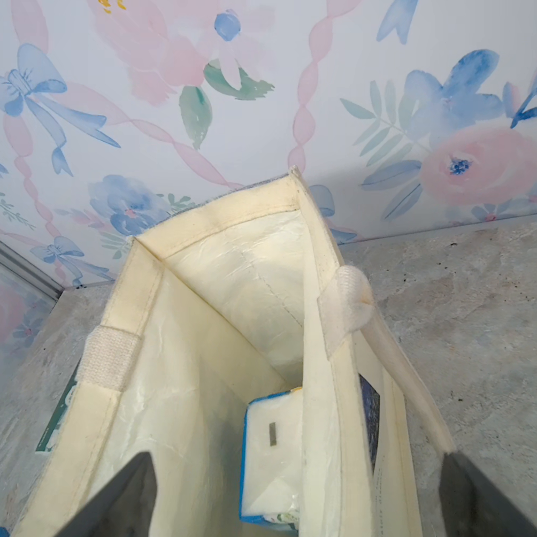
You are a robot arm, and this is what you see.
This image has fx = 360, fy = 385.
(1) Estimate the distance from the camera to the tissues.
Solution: Roughly 315 mm
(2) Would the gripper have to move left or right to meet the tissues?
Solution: Left
